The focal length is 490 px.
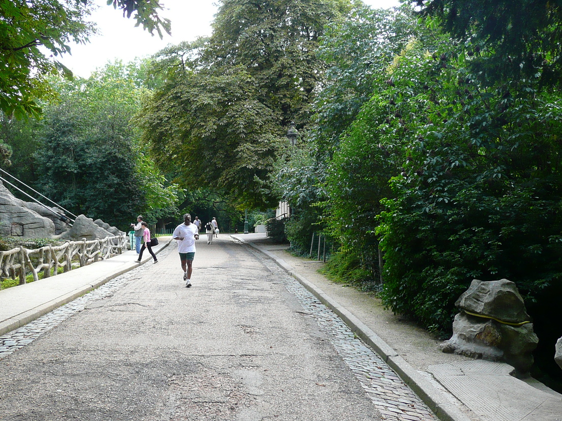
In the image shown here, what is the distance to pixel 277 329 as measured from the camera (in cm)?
760

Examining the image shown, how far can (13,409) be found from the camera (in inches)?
159

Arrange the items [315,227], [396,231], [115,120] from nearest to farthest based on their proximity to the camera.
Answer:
[396,231]
[315,227]
[115,120]

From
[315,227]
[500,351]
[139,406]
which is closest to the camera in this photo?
[139,406]

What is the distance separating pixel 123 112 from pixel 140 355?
113 feet

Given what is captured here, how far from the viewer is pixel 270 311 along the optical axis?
9.14m

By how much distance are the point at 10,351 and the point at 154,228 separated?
39749 millimetres

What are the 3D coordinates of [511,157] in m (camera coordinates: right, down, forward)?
(3.66, -0.85, 8.20)

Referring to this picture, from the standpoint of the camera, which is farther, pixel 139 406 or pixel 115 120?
pixel 115 120

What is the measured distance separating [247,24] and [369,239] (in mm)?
21795

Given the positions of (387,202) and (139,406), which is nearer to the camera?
(139,406)

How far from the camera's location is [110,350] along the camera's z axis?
6.00 m

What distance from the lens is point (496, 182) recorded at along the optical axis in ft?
25.8

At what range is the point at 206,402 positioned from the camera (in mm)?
4401

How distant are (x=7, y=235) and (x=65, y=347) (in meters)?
21.0

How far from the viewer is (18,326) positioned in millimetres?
7429

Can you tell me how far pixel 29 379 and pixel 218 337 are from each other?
2.62 meters

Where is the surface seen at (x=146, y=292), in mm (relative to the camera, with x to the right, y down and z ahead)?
(-3124, 1905, 11159)

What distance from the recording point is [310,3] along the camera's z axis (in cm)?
2789

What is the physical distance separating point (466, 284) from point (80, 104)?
3604cm

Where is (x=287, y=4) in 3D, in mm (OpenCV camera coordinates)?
(334, -11898, 28283)

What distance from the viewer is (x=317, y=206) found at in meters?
18.9

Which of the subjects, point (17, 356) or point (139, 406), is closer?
point (139, 406)
